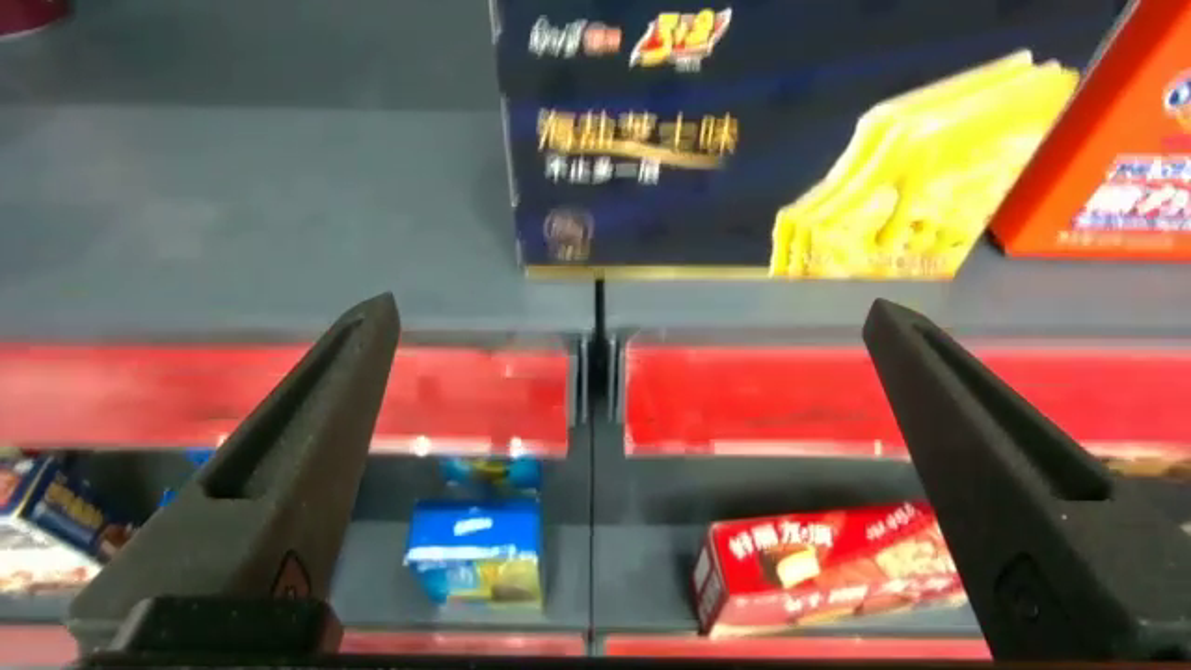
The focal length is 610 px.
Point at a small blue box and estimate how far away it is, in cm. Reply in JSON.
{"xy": [473, 551], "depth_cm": 43.8}
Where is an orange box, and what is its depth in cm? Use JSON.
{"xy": [1098, 201], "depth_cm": 20.8}
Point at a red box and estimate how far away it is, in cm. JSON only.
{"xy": [825, 566], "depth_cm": 44.3}
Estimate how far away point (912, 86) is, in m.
0.17
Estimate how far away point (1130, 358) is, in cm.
20.4
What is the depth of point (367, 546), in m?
0.56
